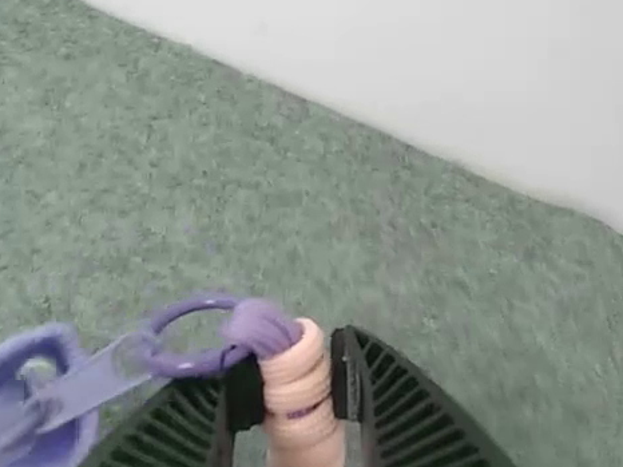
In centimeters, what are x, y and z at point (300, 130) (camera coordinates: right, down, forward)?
(-0.8, -7.1, 41.5)

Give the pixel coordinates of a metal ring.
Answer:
(189, 317)

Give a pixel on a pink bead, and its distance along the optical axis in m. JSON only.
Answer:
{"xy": [297, 398], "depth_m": 0.121}

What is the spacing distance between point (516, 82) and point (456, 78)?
0.04m

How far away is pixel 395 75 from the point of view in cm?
39.3

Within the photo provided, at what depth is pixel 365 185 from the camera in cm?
40.0

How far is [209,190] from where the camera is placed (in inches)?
14.71

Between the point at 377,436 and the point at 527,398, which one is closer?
the point at 377,436

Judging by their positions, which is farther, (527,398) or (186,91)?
(186,91)

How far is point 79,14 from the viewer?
435 mm

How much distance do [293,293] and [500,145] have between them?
7.09 inches

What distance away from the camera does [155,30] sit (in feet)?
1.40

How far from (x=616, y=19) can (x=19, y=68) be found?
1.186 ft

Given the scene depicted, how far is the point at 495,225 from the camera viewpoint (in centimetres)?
40.1

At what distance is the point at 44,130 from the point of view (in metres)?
0.38

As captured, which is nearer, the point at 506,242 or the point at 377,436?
the point at 377,436

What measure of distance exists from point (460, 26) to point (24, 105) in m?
0.27

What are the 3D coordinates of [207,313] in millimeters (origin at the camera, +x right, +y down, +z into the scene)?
(-56, 43, 329)

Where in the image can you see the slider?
(100, 380)

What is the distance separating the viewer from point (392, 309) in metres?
0.35
